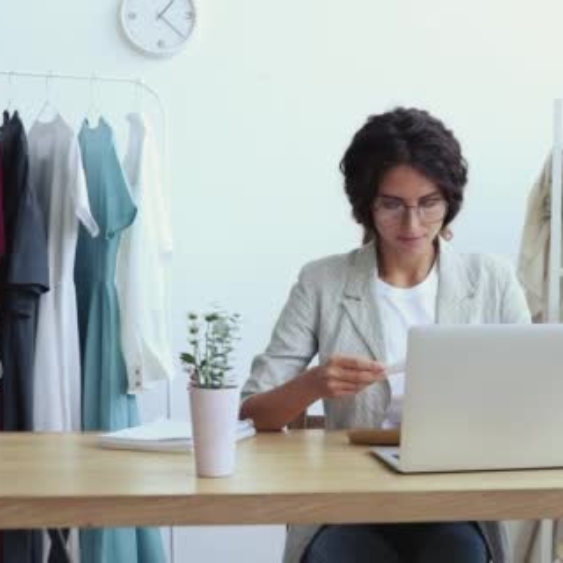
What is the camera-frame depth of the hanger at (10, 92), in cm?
373.6
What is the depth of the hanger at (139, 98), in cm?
382.8
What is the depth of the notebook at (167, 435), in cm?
191.0
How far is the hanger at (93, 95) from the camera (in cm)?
378.7
